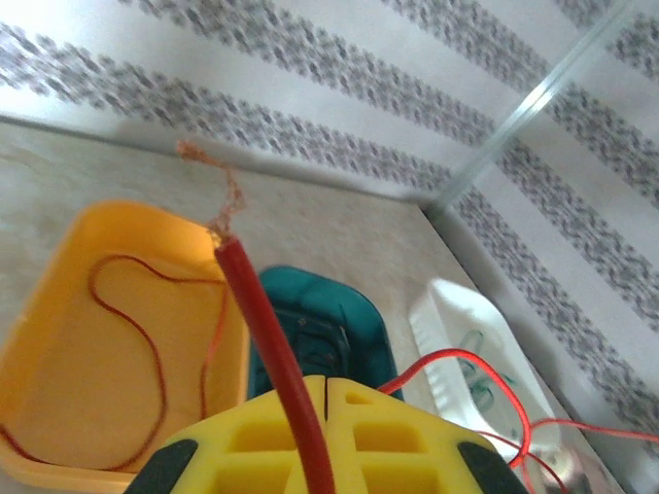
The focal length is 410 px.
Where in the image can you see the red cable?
(255,310)

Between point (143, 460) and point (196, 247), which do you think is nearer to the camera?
point (143, 460)

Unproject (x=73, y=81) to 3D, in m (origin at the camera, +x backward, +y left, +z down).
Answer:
(-0.468, 0.291, -0.197)

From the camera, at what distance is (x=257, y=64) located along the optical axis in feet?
1.78

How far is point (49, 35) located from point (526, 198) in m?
0.82

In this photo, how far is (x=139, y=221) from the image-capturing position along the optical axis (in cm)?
39.6

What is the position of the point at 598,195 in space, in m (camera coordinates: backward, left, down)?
(-0.720, -0.496, -0.100)

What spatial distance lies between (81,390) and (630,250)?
80.8cm

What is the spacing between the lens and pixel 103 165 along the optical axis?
49.1 centimetres

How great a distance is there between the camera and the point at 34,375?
0.981 feet

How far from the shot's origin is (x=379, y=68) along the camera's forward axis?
0.63 metres

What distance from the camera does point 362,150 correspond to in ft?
2.46

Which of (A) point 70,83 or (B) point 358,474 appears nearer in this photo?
(B) point 358,474

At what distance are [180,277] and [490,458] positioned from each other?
0.41 m

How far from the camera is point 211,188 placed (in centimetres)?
57.4

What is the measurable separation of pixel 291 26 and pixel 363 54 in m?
0.13

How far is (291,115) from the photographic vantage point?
628mm

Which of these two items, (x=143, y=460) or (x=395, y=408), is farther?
(x=143, y=460)
